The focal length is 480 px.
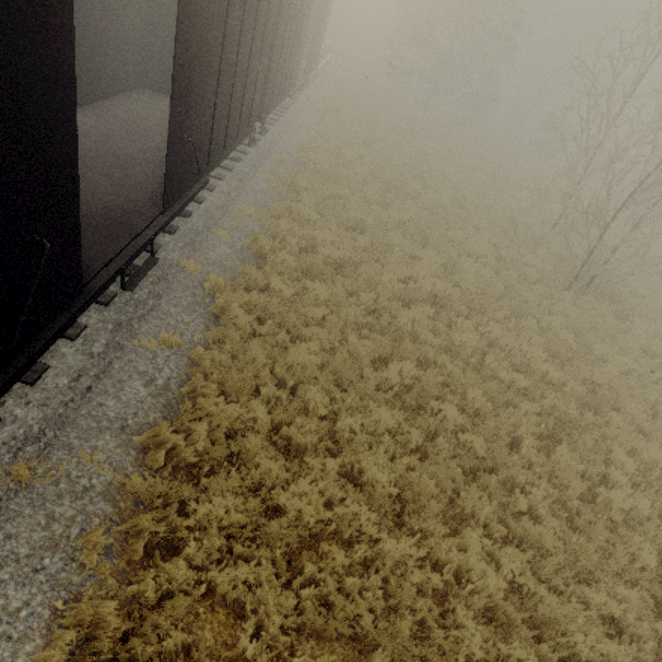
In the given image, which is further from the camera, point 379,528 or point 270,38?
point 270,38

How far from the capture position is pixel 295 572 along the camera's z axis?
5.53 metres

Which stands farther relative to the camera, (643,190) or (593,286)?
(593,286)

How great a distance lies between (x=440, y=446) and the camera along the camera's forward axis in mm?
7803

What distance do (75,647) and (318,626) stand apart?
2.34m

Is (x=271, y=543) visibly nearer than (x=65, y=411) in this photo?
Yes

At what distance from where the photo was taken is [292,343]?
9.47m

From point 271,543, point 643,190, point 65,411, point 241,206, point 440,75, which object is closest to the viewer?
point 271,543

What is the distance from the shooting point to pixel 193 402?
275 inches

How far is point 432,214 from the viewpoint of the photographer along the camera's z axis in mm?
18135

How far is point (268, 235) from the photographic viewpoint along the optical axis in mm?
12501

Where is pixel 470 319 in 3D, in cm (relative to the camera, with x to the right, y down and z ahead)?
(346, -22, 1223)

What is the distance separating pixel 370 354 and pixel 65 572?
6344 millimetres

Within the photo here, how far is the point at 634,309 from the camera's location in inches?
606

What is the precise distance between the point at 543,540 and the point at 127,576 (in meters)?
5.44

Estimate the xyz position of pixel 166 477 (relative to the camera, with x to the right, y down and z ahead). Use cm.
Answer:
(-209, 187, 587)

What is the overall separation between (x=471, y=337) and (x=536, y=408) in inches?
82.7

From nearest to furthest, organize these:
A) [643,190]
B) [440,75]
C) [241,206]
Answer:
[241,206] → [643,190] → [440,75]

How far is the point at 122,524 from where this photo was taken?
200 inches

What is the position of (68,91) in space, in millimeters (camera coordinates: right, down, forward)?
(-2321, -2086, 4440)

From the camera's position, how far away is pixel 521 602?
20.0 ft

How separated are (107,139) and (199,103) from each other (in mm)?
2853
